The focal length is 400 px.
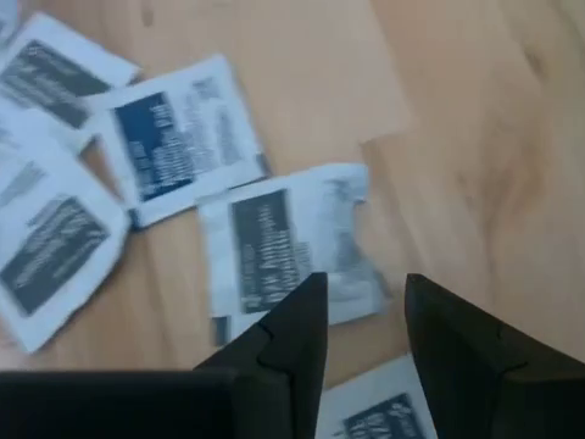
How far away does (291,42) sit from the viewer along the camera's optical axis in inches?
5.64

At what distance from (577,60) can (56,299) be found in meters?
0.188

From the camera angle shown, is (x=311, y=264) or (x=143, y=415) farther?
(x=311, y=264)

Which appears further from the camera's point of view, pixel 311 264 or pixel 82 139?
pixel 82 139

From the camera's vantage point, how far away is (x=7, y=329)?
133 mm

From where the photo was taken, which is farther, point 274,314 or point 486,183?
point 486,183

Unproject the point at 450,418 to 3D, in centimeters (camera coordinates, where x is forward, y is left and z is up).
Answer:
(7.4, -3.1, -3.9)

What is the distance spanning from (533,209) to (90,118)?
15.2 centimetres

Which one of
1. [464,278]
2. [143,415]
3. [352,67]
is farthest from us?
[352,67]

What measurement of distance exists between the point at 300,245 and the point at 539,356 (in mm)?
76

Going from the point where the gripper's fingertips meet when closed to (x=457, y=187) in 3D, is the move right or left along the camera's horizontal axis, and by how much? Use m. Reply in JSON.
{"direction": "right", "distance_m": 0.031}

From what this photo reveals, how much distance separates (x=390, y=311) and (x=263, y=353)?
2.44 inches

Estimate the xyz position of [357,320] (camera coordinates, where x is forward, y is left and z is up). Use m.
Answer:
(0.117, -0.020, -0.030)

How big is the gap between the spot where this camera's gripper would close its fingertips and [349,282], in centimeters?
1.3

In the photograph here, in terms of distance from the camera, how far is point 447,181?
0.122 meters

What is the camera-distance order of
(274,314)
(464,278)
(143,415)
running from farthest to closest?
(464,278) > (274,314) > (143,415)

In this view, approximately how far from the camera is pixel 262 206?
0.425ft

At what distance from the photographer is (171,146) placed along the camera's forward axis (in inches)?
5.49

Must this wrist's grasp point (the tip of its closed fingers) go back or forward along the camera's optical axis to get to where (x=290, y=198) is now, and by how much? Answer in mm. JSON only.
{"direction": "forward", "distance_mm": 21}

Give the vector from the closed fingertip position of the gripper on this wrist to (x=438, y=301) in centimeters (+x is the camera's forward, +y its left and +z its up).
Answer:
(-2.5, -1.0, 0.1)

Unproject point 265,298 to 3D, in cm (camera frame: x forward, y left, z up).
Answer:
(12.2, 0.8, -2.4)

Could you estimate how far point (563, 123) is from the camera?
12.1cm

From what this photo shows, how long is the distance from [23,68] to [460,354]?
174 mm

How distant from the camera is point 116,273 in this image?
0.132m

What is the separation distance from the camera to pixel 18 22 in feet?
0.527

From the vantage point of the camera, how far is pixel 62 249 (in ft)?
0.444

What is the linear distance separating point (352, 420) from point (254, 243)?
59mm
